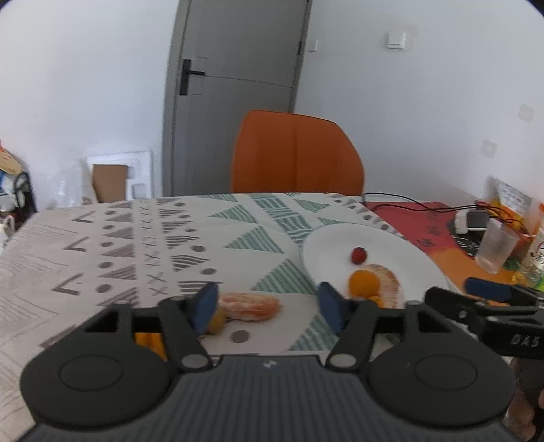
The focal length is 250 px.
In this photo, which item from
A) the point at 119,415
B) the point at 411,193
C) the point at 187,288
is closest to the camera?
the point at 119,415

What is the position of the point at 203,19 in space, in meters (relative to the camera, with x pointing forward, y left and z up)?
(1.094, 0.398, 1.246)

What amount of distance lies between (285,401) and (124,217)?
1.294 feet

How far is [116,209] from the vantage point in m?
0.373

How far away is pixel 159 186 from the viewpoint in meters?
1.530

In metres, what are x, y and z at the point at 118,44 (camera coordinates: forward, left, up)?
(0.974, 0.875, 1.057)

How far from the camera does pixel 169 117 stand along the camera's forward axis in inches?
53.04

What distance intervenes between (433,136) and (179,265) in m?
0.942

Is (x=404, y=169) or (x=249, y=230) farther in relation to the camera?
(x=404, y=169)

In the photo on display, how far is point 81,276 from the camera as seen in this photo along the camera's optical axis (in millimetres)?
229

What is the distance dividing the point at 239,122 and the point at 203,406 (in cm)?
167.4

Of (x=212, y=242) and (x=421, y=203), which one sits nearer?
(x=212, y=242)

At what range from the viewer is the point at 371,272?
270 millimetres

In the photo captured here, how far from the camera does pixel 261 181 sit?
70.0 cm

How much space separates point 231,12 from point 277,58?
1.497 feet

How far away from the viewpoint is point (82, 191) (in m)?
1.138

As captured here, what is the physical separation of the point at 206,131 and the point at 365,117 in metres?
0.958

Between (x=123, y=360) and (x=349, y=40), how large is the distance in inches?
59.56

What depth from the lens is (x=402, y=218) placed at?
0.543m

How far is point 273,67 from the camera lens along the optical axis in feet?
4.702

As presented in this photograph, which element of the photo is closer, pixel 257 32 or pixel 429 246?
pixel 429 246

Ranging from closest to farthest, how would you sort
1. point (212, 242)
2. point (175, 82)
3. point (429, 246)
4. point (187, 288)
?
point (187, 288) < point (212, 242) < point (429, 246) < point (175, 82)

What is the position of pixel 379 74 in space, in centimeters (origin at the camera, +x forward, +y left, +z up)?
(92.9, -50.5, 70.2)
